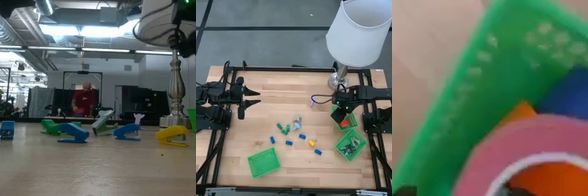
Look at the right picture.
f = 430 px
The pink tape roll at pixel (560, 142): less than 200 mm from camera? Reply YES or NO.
YES
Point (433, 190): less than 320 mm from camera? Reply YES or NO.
YES
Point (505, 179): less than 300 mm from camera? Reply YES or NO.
YES
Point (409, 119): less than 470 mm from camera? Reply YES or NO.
YES
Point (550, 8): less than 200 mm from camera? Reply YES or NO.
YES
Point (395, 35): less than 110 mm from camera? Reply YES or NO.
NO
